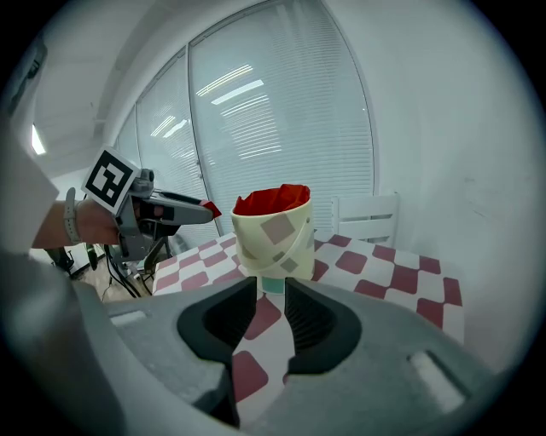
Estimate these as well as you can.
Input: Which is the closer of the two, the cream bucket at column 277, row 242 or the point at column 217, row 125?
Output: The cream bucket at column 277, row 242
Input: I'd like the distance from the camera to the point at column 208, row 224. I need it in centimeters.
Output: 106.2 centimeters
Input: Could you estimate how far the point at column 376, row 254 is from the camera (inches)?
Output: 12.0 inches
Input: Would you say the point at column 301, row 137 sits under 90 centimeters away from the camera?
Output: Yes
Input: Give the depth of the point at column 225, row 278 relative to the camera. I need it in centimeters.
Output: 33.0 centimeters
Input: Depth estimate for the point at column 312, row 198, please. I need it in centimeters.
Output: 71.3 centimeters
